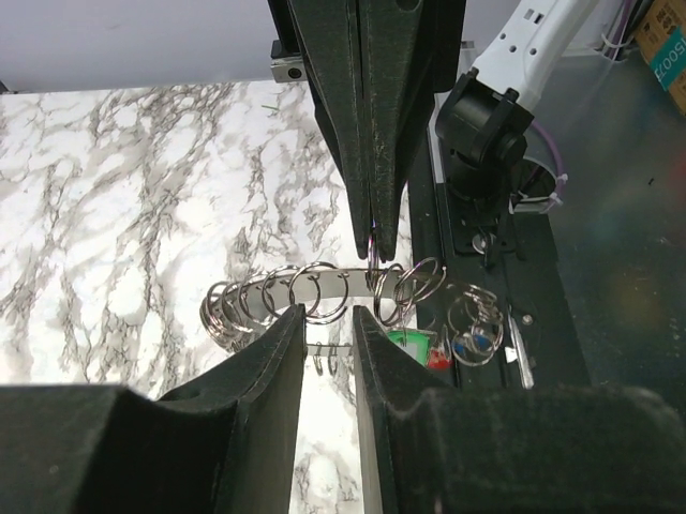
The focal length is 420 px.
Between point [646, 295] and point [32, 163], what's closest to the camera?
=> point [646, 295]
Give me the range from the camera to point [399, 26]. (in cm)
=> 12.1
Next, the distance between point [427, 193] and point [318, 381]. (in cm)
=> 27.1
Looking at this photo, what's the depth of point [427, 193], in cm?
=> 53.6
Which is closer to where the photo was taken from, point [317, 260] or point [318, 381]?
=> point [318, 381]
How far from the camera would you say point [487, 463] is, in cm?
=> 3.0
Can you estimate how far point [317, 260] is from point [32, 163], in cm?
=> 47.5
